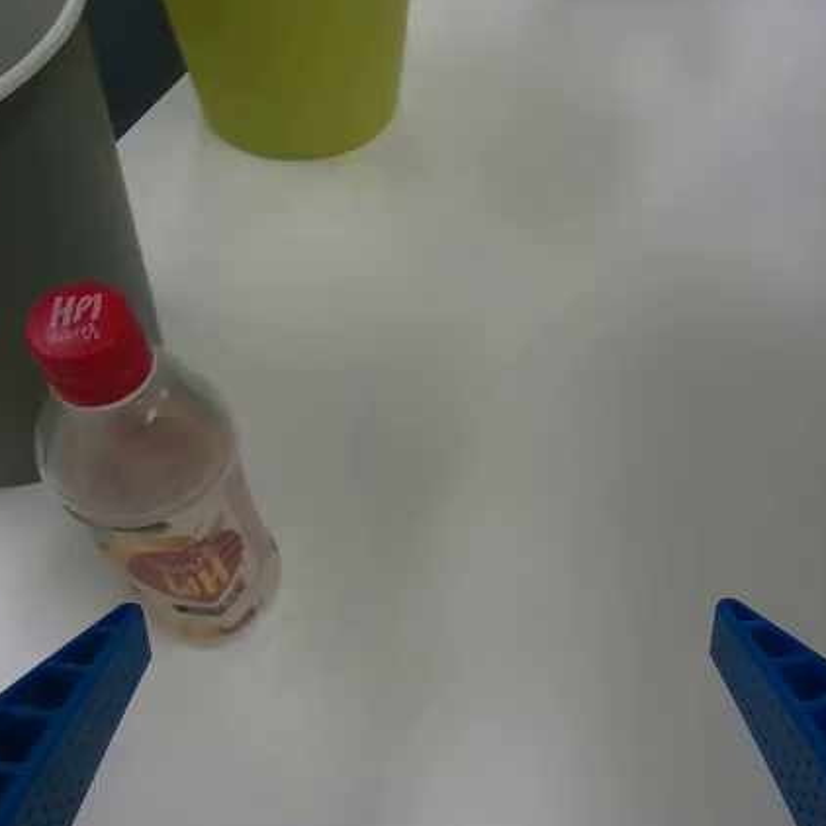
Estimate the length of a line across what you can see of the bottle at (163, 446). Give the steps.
Physical size ≈ 6.2 cm
Edge pixels: (76, 519), (219, 400)
Apparent size = √((219 − 76)² + (519 − 400)²) = 186 px
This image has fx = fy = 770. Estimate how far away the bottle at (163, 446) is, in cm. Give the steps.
Depth = focal length × physical size ÷ apparent size = 770 × 6.2 ÷ 186 = 25.7 cm
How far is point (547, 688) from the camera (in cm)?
37.1
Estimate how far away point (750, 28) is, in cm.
71.1
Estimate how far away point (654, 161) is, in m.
0.60
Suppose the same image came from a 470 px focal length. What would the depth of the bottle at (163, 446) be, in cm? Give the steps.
Depth = focal length × physical size ÷ apparent size = 470 × 6.2 ÷ 186 = 15.7 cm
